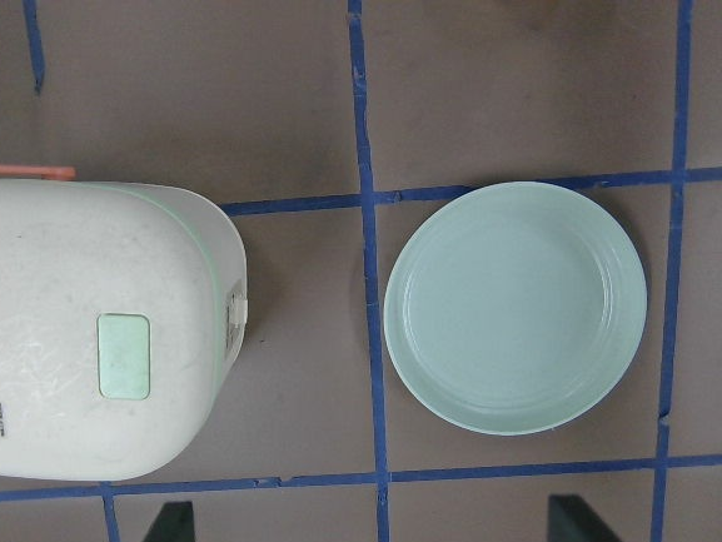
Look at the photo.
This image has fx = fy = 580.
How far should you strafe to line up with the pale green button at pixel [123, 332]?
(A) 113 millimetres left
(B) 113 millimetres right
(A) 113 millimetres left
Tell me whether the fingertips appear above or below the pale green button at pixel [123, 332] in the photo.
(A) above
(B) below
(B) below
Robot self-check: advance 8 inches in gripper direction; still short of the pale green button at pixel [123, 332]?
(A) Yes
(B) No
(B) No
